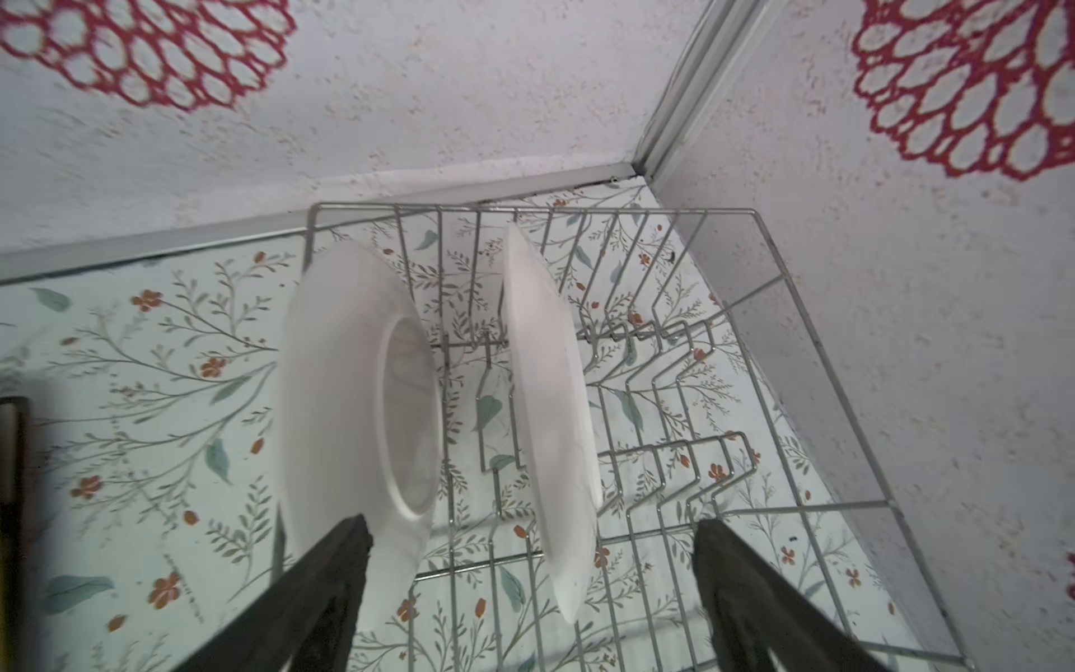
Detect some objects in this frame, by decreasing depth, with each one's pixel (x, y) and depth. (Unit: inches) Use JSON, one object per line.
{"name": "metal dish rack", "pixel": [695, 468], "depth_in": 13.0}
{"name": "white plate", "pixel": [356, 410], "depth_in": 5.9}
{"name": "white plate", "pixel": [556, 437], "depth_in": 5.3}

